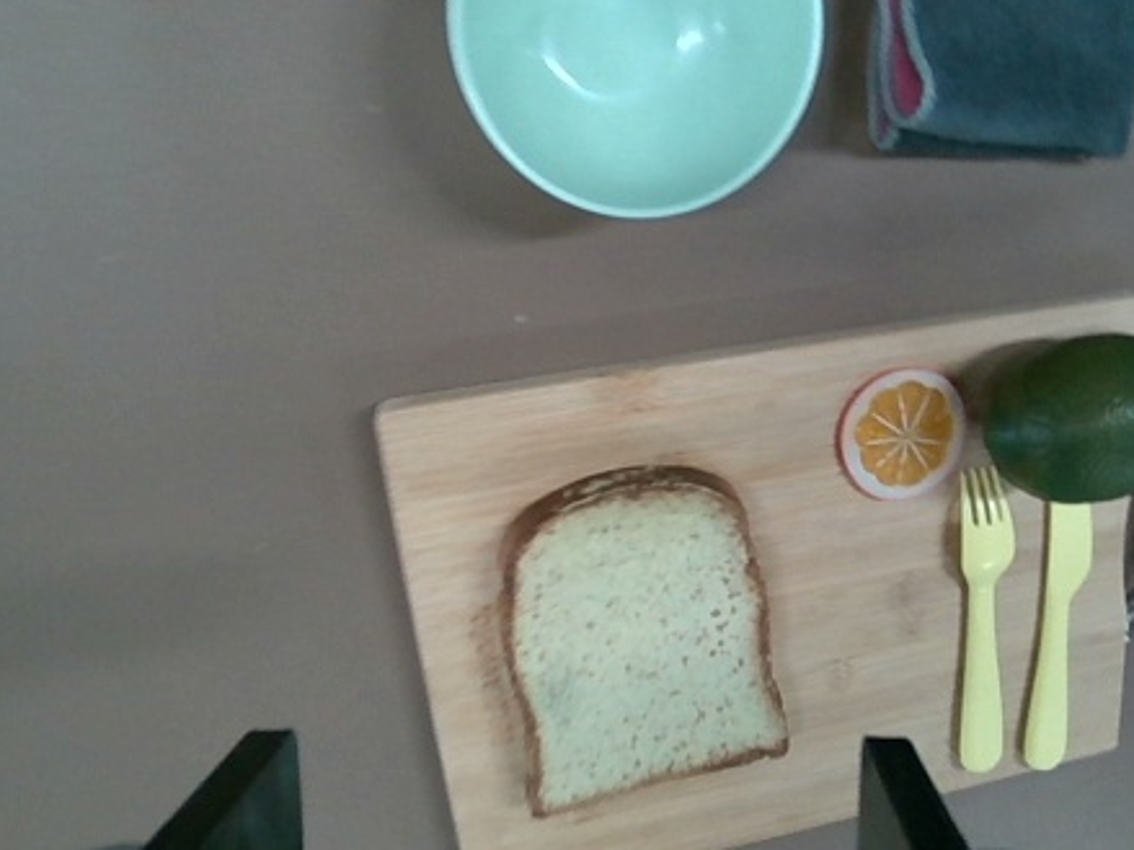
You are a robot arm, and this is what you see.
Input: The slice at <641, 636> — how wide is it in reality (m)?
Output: About 0.11 m.
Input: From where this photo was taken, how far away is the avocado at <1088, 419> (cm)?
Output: Looks like 38 cm.
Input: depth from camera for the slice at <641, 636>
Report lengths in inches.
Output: About 16 in from the camera.
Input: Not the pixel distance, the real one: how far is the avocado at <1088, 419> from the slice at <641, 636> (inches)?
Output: About 8 in.
